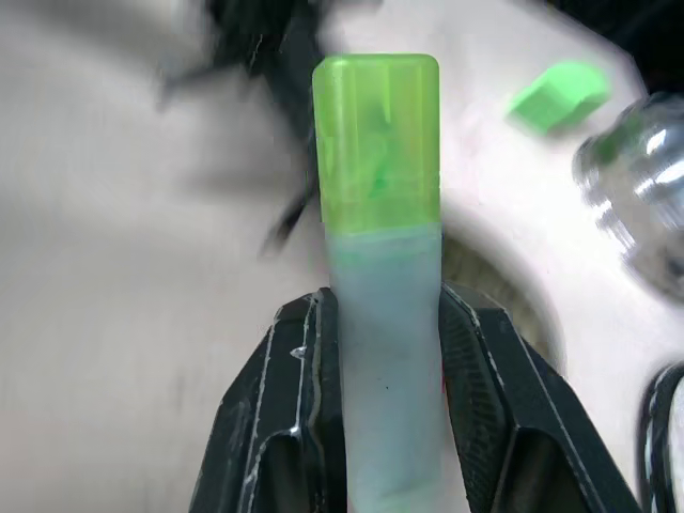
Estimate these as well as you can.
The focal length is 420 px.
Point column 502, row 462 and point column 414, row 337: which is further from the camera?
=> point column 414, row 337
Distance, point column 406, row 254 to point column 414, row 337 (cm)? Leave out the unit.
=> 1.8
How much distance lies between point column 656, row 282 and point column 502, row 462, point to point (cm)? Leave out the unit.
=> 43.5
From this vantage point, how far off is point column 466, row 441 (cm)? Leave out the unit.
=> 7.1
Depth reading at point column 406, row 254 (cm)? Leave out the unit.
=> 9.0
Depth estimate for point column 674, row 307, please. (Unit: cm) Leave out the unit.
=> 42.3
